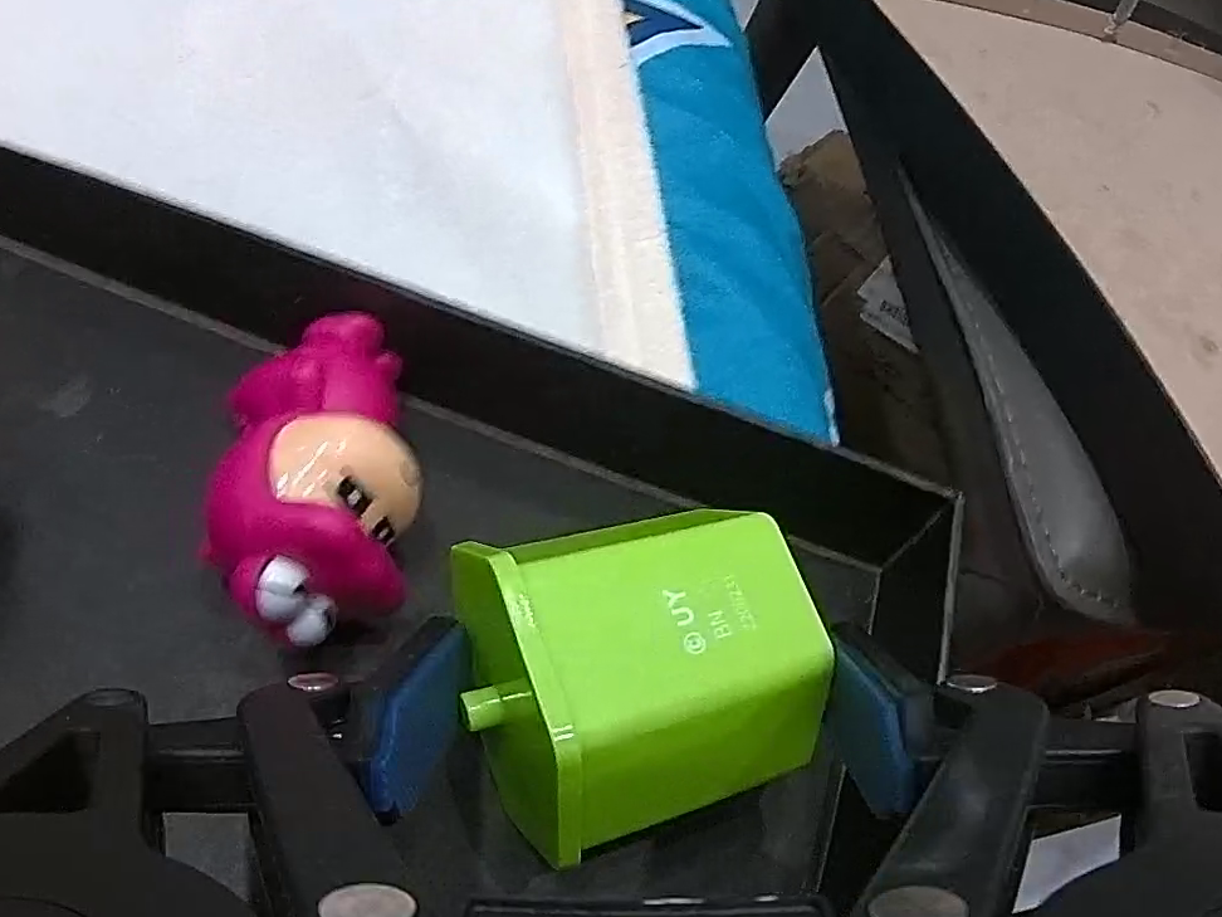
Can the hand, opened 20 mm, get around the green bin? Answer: No.
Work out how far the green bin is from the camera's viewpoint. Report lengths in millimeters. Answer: Approximately 120 mm.
